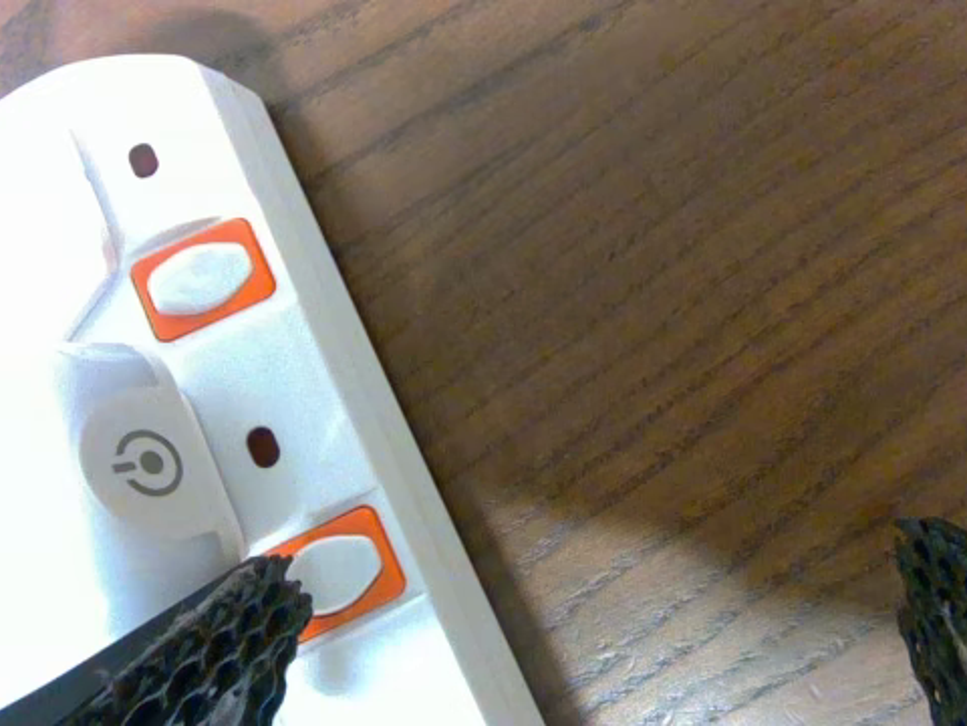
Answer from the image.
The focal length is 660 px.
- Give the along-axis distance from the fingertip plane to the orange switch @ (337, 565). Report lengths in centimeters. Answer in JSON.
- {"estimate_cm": 0.9}
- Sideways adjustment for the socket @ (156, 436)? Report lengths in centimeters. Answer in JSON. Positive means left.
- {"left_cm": 5.6}
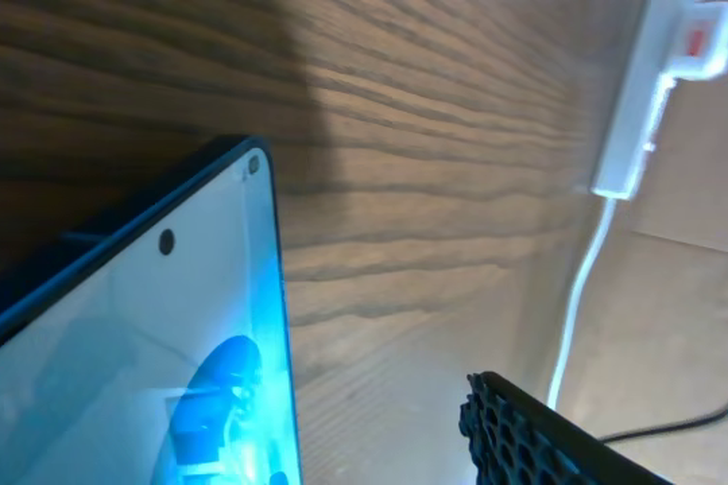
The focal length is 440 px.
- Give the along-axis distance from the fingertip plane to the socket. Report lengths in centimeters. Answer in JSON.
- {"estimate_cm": 29.0}
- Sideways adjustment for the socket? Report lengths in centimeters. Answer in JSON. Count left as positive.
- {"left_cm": -28.2}
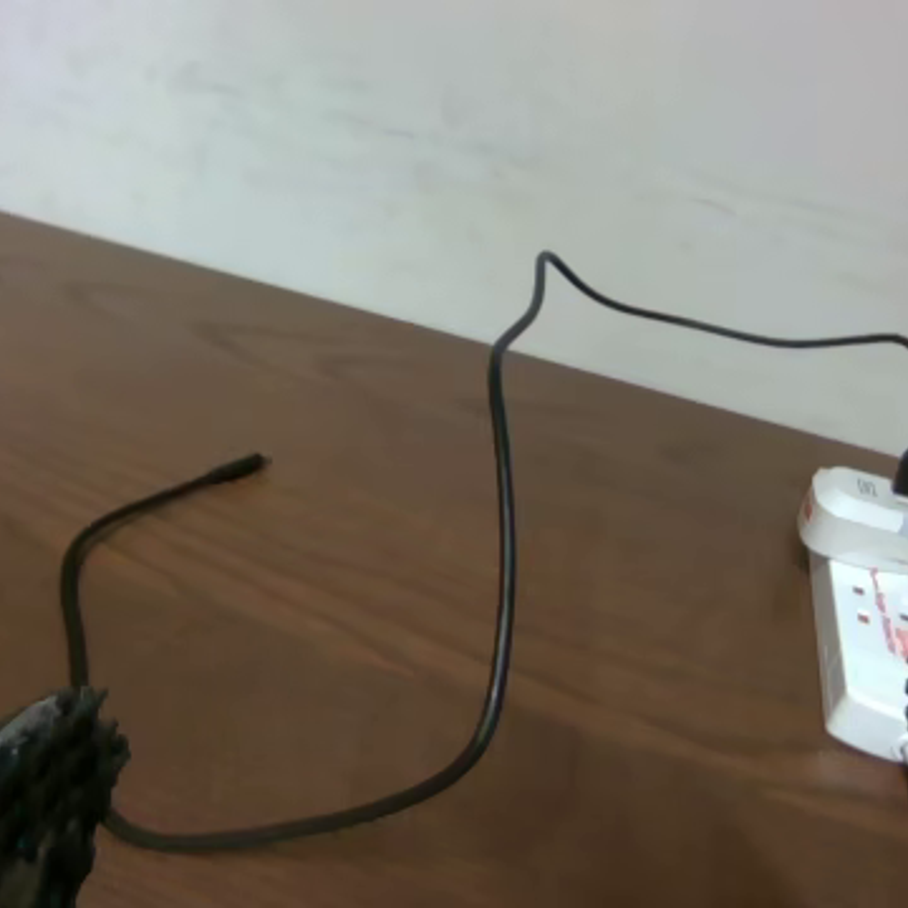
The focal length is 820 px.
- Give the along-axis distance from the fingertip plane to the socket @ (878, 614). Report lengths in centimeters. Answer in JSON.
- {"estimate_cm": 24.4}
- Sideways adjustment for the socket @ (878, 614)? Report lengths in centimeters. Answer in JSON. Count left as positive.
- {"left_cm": -18.2}
